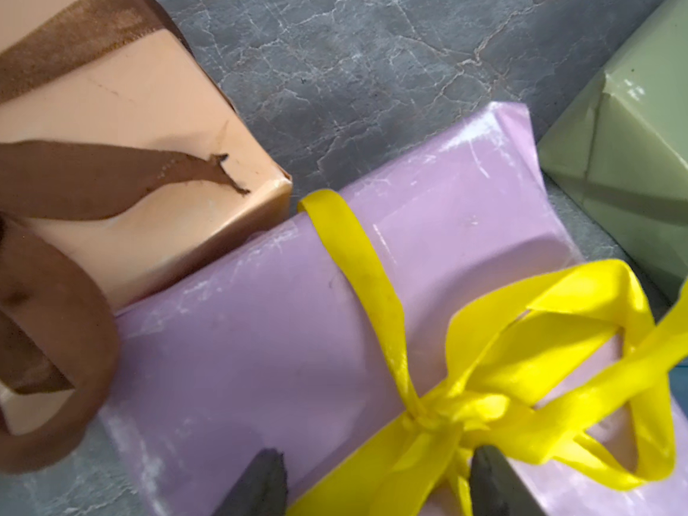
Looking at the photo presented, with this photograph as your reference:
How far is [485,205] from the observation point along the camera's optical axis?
11.4 centimetres

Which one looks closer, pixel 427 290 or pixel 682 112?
pixel 427 290

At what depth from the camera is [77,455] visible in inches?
6.51

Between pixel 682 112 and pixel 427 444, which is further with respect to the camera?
pixel 682 112

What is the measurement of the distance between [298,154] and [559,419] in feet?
0.483

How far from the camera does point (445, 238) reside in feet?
0.364

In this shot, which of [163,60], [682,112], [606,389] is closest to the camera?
[606,389]

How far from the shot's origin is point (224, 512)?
7.5 centimetres

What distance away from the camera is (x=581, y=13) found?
0.226 metres

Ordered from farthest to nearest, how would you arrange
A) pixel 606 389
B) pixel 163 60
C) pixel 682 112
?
pixel 682 112 > pixel 163 60 > pixel 606 389

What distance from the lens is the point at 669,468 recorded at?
105mm

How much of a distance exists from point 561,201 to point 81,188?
0.687 feet

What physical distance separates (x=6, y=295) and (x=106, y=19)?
77mm

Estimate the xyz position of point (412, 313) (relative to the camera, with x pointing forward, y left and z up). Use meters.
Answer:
(0.107, -0.019, -0.014)

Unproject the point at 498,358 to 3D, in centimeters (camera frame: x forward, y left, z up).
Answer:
(10.5, -4.2, -2.5)

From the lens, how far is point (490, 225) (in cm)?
11.3

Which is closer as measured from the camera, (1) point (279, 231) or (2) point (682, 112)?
(1) point (279, 231)

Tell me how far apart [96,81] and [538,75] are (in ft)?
0.692

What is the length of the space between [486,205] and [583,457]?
6.9cm

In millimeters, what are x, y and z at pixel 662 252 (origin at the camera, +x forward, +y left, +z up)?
(182, -153, 2)

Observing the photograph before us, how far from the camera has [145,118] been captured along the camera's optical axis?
0.119 metres

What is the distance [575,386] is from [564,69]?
0.184 metres

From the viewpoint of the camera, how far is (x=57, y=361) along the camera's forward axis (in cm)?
9.8
